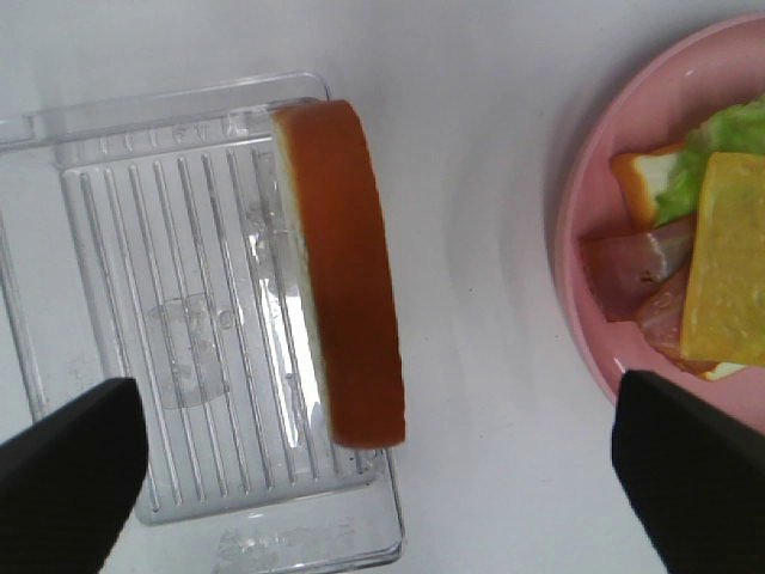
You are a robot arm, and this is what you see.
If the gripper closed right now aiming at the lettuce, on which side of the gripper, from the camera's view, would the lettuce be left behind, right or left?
Right.

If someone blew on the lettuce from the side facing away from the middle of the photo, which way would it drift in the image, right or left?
Left.

